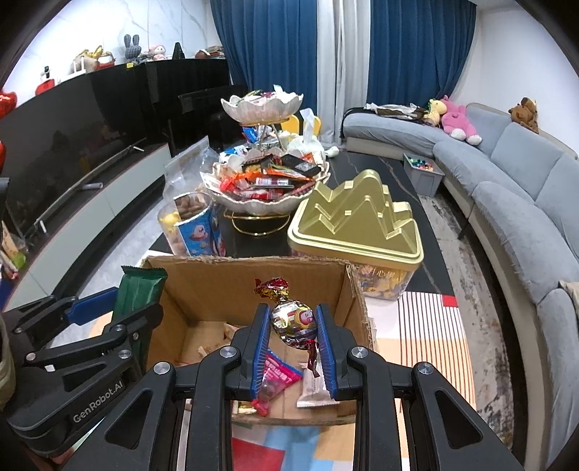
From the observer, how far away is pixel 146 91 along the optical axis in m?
1.079

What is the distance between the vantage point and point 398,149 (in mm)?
1485

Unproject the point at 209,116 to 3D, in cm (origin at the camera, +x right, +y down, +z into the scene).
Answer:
(-72.1, -115.7, 159.3)

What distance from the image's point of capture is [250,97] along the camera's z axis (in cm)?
41.4

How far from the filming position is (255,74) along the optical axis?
6.135ft

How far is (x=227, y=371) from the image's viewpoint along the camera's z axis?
7.1cm

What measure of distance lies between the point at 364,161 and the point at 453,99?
2182 mm

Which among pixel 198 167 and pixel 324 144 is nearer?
pixel 198 167

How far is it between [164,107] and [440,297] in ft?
6.180

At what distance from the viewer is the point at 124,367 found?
67mm

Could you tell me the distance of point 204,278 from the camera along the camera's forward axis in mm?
239

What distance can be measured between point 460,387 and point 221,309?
1.261 feet

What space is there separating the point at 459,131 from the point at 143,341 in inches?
89.85

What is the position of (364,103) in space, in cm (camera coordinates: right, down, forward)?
(78.1, -158.7, 196.2)

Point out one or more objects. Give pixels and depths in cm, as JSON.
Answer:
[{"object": "gold lid", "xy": [358, 225], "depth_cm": 29.1}, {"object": "candy", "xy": [295, 322], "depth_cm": 11.1}]

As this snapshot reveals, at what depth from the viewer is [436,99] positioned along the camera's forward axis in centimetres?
163.1

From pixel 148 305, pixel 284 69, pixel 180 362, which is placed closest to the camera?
pixel 148 305

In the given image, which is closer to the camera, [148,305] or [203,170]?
[148,305]
